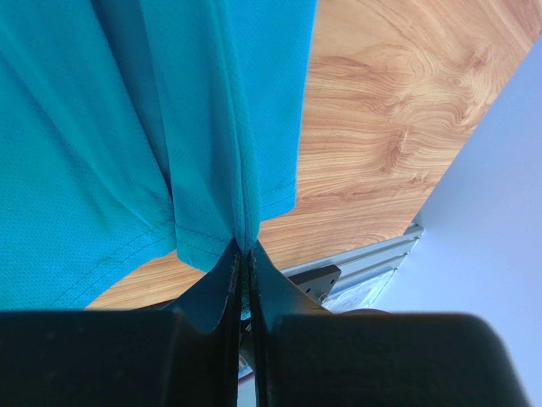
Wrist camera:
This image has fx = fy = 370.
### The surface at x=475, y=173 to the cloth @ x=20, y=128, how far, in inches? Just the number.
19.2

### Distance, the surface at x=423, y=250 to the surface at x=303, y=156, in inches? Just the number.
14.9

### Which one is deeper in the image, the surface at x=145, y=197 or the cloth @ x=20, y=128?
surface at x=145, y=197

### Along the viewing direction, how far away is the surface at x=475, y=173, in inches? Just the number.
18.5

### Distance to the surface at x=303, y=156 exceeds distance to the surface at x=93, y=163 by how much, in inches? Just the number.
3.6

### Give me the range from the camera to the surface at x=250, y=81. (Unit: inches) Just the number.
6.4

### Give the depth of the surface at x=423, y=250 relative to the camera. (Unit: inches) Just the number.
21.1

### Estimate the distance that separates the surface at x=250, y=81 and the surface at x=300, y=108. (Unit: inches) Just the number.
1.5

